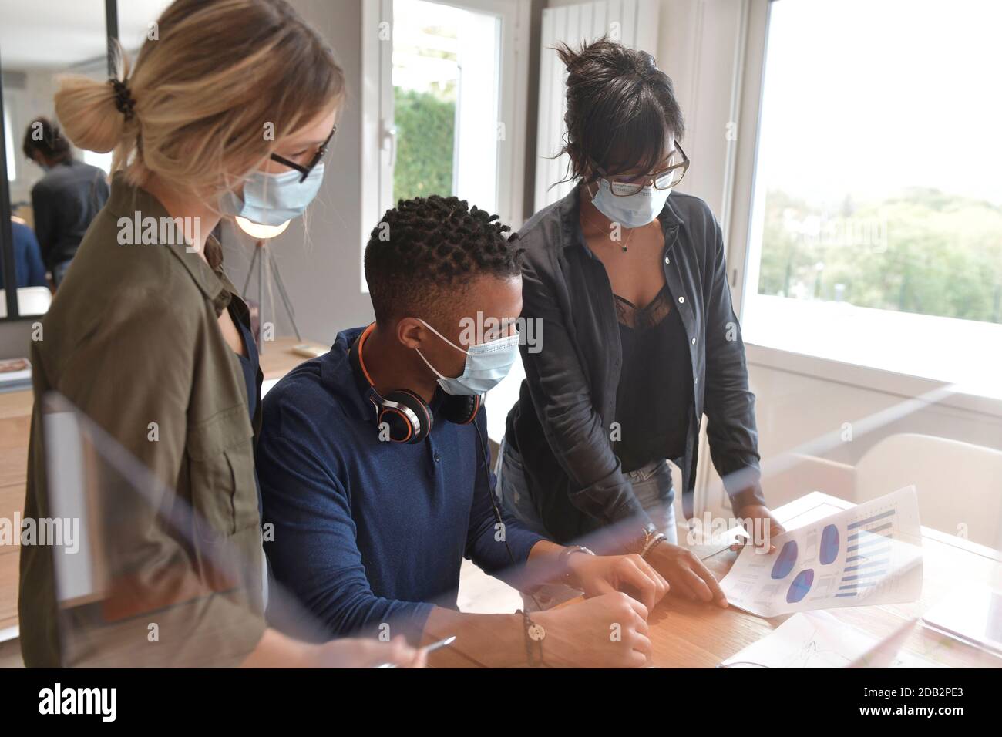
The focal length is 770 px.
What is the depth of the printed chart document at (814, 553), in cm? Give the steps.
Endpoints: (720, 582), (922, 560)
Physical size ≈ 32.1 cm
Size in pixels = √((922 - 720)² + (582 - 560)²) = 203 px
Depth = focal length × physical size / size in pixels = 770 × 32.1 / 203 = 121.8 cm
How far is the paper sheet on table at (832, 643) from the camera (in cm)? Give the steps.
Endpoints: (721, 663), (896, 661)
Physical size ≈ 23.7 cm
Size in pixels = √((896 - 721)² + (663 - 661)²) = 175 px
Depth = focal length × physical size / size in pixels = 770 × 23.7 / 175 = 104.3 cm
